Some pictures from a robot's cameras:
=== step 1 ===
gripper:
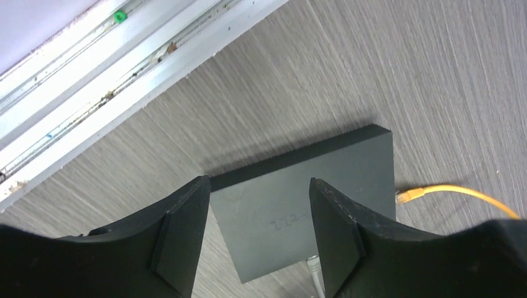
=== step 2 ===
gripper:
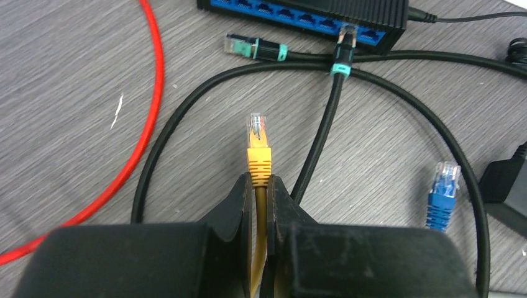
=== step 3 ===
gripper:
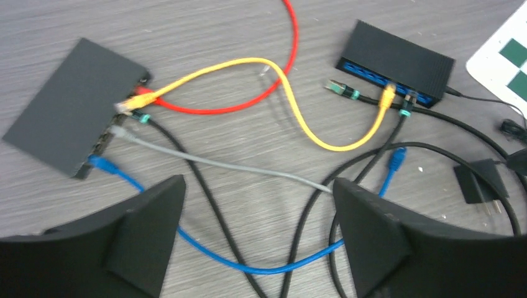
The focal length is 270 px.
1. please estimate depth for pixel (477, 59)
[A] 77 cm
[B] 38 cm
B
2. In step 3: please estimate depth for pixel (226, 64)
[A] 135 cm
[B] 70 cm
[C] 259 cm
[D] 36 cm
D
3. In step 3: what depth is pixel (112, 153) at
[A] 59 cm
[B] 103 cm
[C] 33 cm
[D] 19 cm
C
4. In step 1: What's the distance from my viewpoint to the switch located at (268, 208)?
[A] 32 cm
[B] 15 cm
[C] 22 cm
C
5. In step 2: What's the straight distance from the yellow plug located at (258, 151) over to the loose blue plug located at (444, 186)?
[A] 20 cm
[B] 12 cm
B
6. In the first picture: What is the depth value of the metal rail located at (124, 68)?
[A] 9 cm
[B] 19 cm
B
